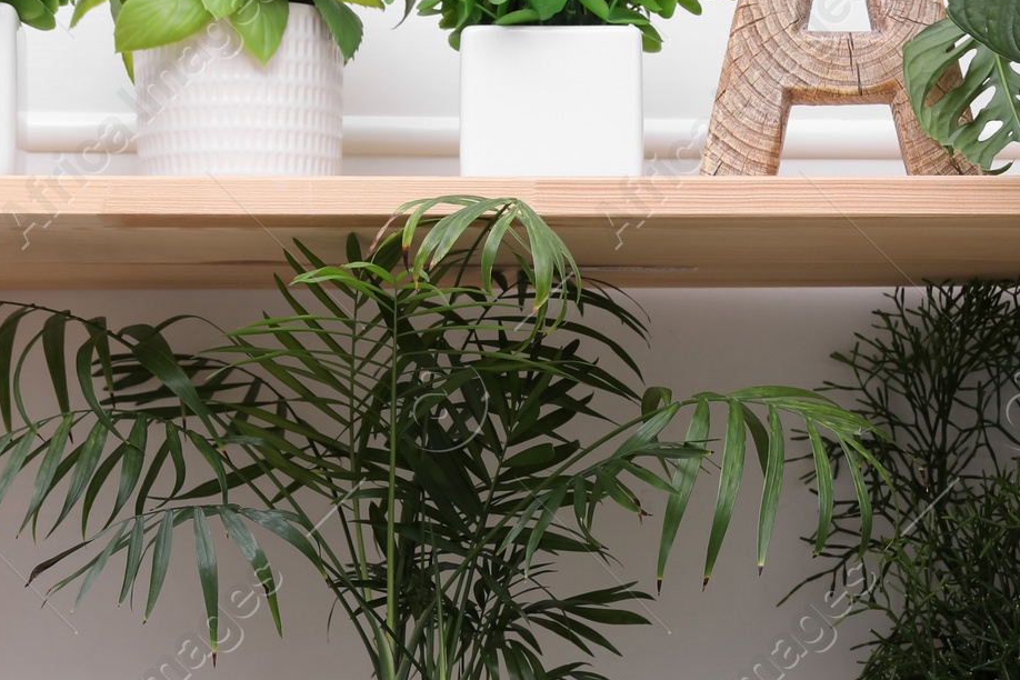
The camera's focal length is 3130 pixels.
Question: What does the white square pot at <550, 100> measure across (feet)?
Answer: 0.3

